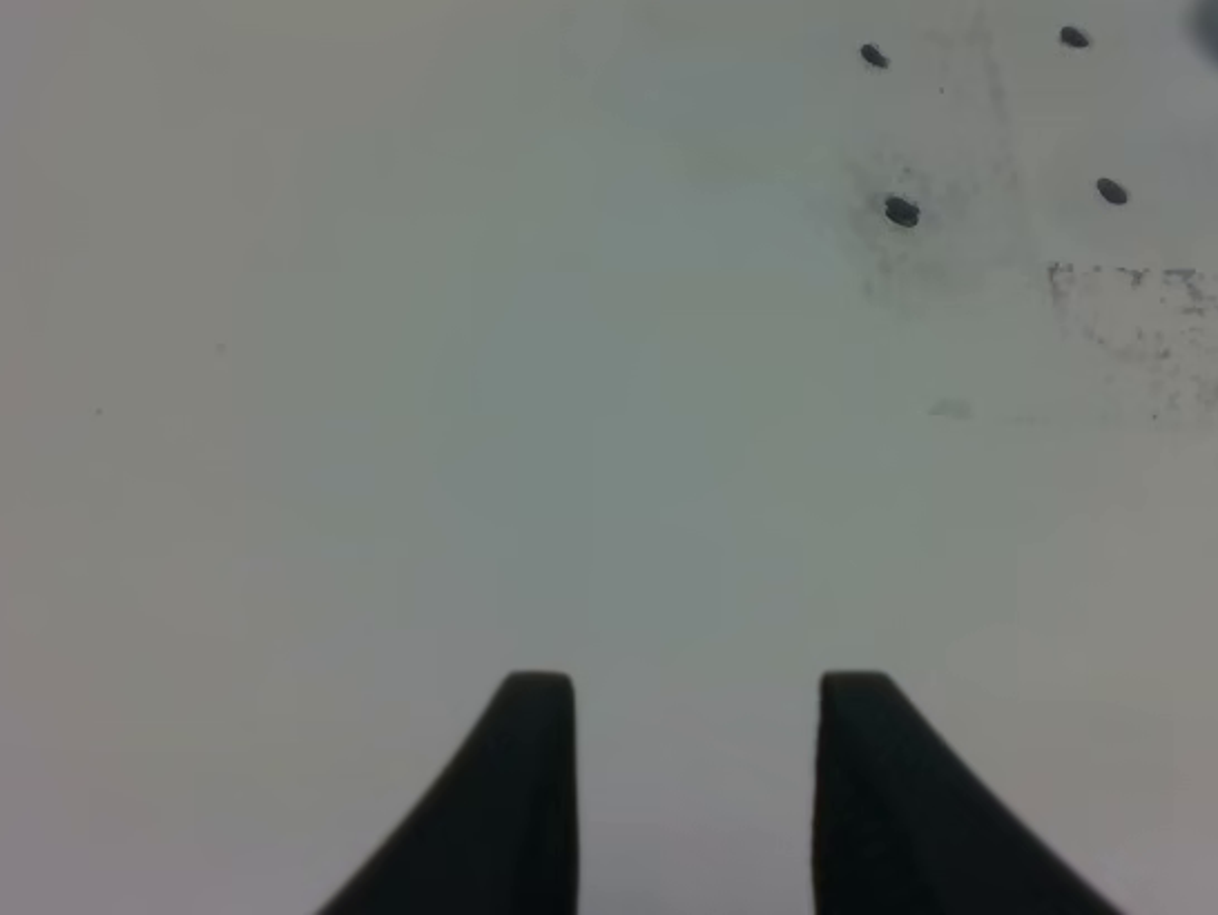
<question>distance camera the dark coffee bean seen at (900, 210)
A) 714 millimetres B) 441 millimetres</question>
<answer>B</answer>
